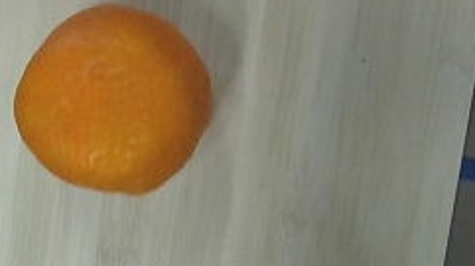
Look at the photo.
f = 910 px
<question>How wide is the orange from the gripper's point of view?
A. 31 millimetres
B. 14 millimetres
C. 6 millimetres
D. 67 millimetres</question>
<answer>D.</answer>
